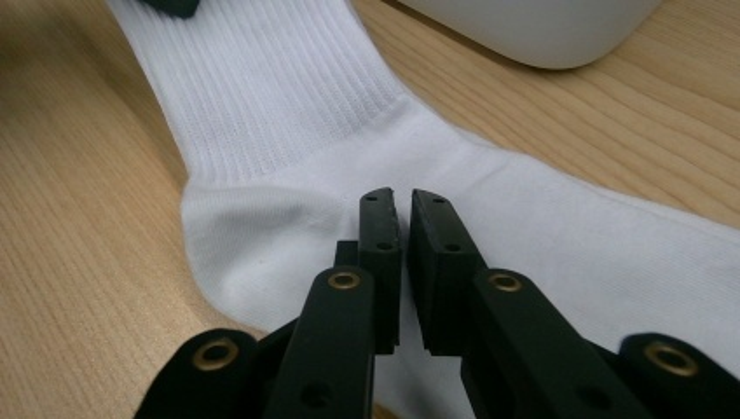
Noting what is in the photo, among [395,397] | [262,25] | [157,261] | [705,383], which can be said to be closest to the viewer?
[705,383]

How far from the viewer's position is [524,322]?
0.199 feet

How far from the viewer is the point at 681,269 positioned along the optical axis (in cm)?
9.2

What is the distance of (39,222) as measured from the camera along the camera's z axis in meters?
0.12

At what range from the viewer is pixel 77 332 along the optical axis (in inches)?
4.22

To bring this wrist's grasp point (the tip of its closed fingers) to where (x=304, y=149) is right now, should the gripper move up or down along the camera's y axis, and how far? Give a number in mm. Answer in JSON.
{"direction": "up", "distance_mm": 26}

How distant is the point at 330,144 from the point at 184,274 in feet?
0.20

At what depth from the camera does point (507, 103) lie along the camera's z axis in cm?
14.1

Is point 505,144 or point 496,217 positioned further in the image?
point 505,144

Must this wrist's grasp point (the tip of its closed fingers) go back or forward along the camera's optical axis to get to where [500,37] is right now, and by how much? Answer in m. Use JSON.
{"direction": "forward", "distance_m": 0.027}

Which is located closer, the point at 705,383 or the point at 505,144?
the point at 705,383

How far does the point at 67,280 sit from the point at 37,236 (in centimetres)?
2.1

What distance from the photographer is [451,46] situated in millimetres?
156

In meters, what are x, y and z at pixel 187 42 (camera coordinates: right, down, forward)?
(-0.072, -0.066, 0.149)

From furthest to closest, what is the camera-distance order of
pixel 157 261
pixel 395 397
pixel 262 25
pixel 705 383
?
pixel 262 25 > pixel 157 261 > pixel 395 397 > pixel 705 383

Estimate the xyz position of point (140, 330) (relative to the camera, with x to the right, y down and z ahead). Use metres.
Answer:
(-0.065, 0.034, 0.107)

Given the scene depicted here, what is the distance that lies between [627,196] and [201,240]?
133mm

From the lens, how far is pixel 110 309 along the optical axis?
11.0cm

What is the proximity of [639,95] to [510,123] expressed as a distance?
5.1cm

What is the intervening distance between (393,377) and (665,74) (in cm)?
15.2

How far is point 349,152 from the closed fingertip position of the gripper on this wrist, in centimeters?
3.0

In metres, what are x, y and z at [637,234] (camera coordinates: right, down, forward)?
(0.069, 0.007, 0.097)

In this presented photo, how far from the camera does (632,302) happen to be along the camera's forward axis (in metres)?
0.09

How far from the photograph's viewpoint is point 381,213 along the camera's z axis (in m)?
0.09

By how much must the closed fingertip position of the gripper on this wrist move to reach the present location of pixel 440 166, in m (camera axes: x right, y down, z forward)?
(0.013, -0.019, 0.002)

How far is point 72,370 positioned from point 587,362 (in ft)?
0.41

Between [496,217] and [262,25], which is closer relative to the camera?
[496,217]
